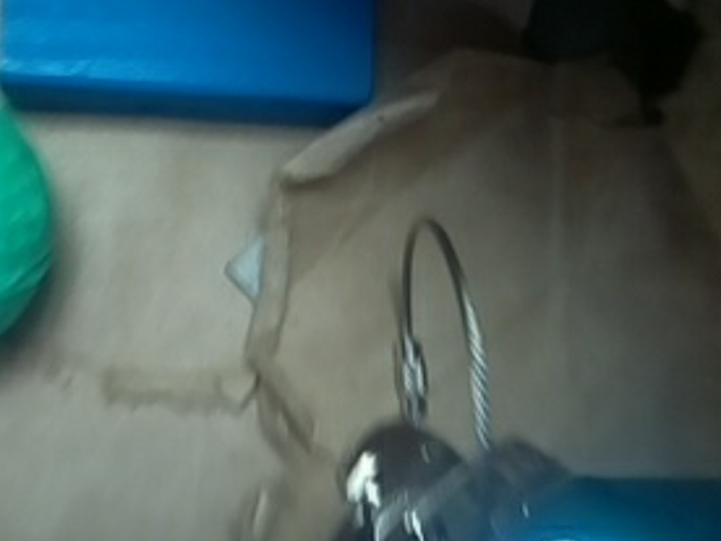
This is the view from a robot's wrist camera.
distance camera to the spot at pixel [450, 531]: 142 millimeters.
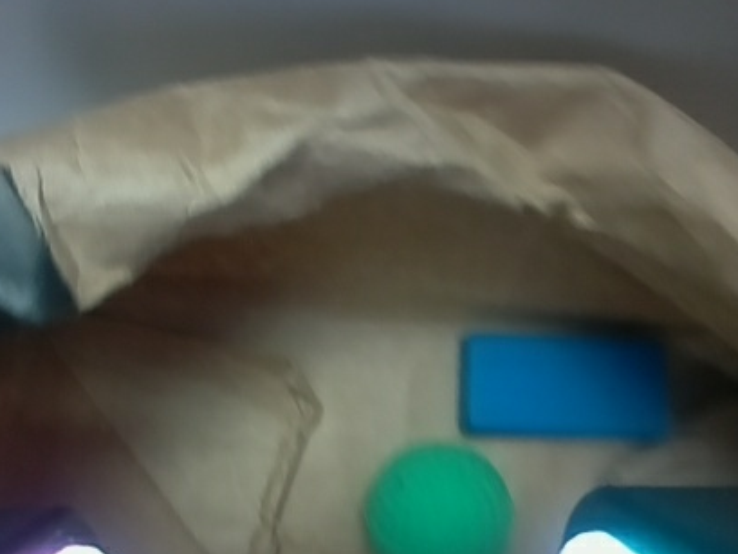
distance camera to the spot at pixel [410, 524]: 147 millimeters.
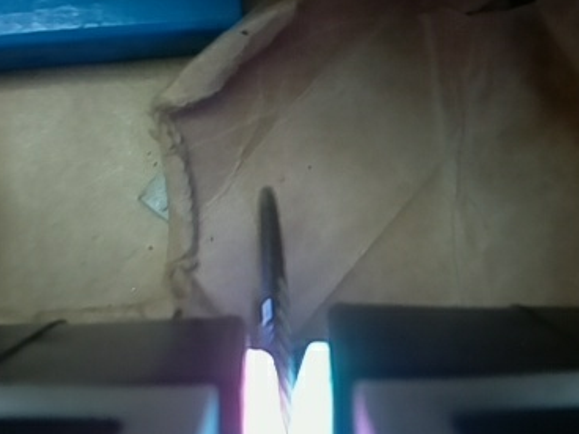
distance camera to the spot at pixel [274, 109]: 92 millimeters.
